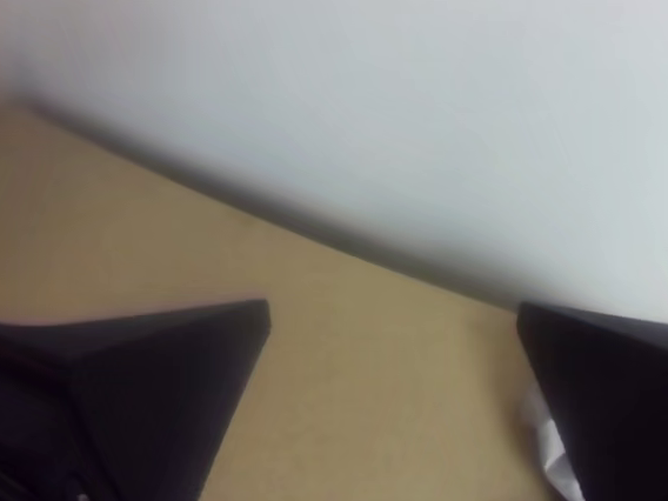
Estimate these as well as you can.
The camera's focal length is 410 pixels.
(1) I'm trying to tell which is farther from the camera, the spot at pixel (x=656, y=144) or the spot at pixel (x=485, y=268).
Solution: spot at pixel (x=485, y=268)
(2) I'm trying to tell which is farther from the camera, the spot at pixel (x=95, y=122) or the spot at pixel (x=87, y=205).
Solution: spot at pixel (x=95, y=122)
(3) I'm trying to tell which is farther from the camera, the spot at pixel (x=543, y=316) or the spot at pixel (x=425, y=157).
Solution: spot at pixel (x=425, y=157)
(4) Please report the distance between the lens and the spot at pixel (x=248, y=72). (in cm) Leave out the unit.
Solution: 50.2
